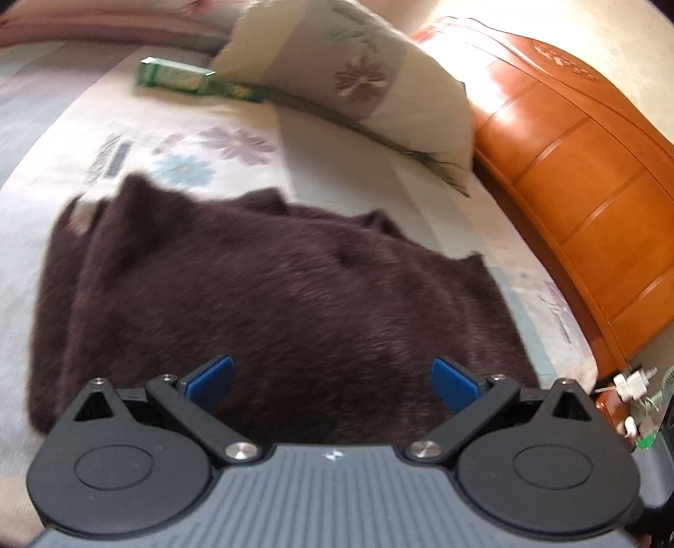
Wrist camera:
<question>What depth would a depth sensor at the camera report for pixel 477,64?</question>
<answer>About 39 in</answer>
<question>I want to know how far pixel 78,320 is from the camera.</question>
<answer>About 5 in</answer>
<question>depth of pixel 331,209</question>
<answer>About 15 in</answer>
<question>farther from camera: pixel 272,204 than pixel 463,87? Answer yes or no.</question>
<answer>No</answer>
